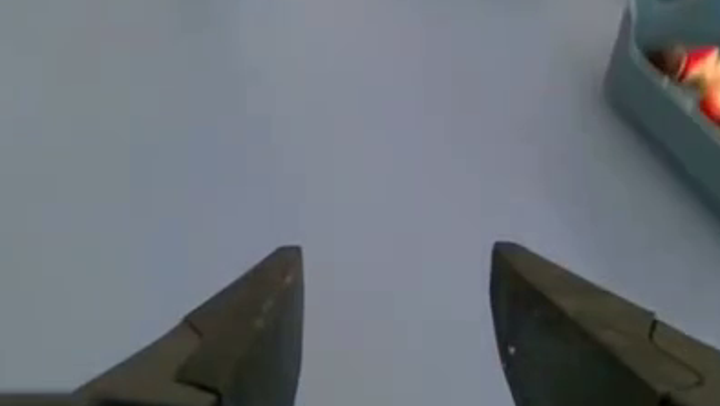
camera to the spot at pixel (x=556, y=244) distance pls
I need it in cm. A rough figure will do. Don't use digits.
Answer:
Thirty-seven centimetres
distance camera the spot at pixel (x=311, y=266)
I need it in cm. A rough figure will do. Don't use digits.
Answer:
Thirty-five centimetres
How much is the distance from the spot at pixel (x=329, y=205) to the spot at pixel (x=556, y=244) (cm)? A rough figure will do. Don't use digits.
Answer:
Fourteen centimetres
